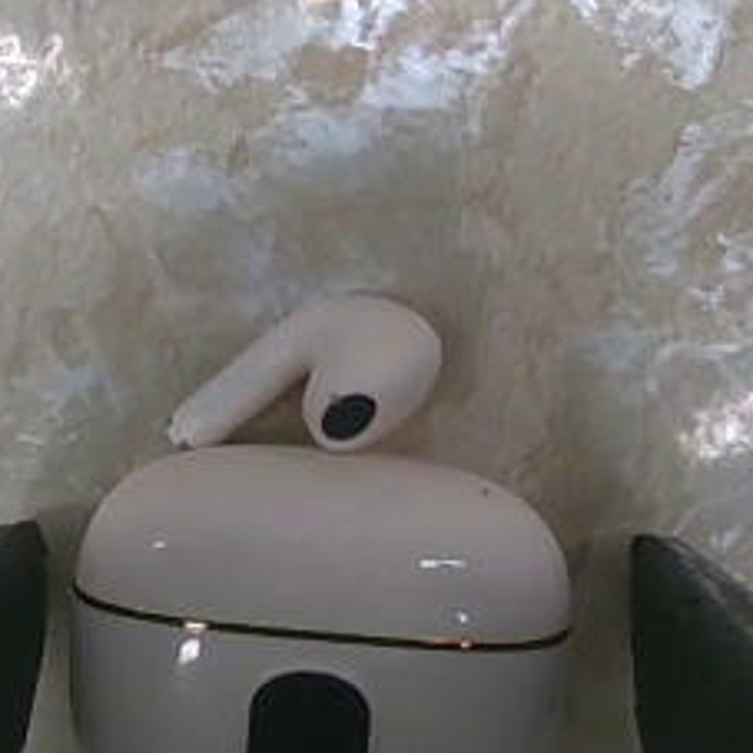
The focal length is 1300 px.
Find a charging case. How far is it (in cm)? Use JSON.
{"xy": [320, 638], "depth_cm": 12.9}
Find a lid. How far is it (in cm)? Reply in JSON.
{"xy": [253, 539], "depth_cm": 12.8}
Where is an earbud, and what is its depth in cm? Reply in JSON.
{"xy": [363, 353], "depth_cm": 13.5}
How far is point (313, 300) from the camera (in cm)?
14.7
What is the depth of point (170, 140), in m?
0.144
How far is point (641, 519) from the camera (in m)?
0.151
